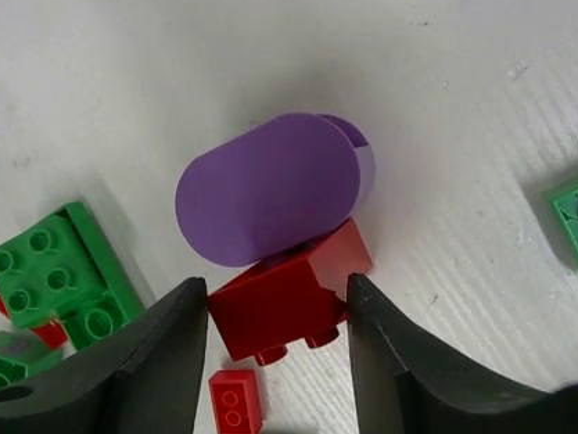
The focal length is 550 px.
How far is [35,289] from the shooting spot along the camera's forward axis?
0.202 m

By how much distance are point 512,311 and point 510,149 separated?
5.5cm

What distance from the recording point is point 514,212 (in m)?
0.179

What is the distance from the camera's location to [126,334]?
0.335 feet

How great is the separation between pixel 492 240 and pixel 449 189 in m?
0.022

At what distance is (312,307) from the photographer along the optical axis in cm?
13.4

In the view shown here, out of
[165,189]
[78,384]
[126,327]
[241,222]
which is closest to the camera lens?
[78,384]

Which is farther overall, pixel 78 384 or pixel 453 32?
pixel 453 32

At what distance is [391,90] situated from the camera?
0.606ft

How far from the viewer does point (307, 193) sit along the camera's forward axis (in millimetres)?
158

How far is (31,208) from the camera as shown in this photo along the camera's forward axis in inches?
9.31

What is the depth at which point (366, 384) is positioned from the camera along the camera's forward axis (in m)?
0.113

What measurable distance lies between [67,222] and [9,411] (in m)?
0.161

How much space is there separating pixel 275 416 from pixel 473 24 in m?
0.161

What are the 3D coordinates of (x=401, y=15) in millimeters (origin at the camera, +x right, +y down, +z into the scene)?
(37, -66, 180)

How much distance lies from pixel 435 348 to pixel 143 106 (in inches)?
6.29

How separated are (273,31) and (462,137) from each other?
75 millimetres

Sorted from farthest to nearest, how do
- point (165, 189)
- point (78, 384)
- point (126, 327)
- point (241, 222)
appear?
point (165, 189), point (241, 222), point (126, 327), point (78, 384)

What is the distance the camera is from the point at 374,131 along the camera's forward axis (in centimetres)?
18.8

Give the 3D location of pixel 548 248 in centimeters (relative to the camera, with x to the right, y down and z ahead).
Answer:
(8.5, 1.0, 17.8)

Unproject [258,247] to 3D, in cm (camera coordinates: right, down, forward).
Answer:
(-0.9, 0.9, 16.2)

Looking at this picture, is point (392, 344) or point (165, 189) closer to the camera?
point (392, 344)

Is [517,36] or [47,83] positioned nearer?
[517,36]
